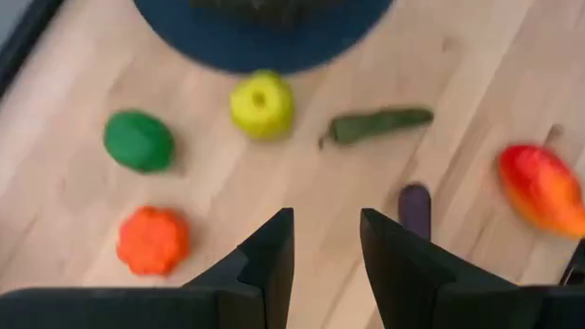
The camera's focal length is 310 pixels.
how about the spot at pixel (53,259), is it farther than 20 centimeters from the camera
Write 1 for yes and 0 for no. 1
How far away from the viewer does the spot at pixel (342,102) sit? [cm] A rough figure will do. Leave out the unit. 39
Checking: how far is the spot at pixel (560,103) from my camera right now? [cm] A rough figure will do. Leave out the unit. 38
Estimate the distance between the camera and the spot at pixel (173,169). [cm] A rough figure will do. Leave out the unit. 39
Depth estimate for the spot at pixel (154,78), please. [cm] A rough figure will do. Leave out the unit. 40
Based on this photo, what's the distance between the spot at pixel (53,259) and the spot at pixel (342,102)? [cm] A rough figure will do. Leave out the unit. 40
